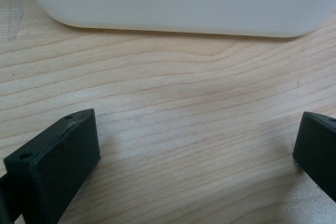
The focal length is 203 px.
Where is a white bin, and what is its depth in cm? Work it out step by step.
Pixel: (189, 16)
Opposite edges: (54, 18), (328, 18)
Size in pixels = 328 − 54 = 274 px
Real size ≈ 15.5 cm
Distance from the camera = focal length × real size ÷ size in pixels = 203 × 15.5 ÷ 274 = 11.5 cm
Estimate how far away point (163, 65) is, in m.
0.118
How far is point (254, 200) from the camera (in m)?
0.088
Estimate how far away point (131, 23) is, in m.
0.116
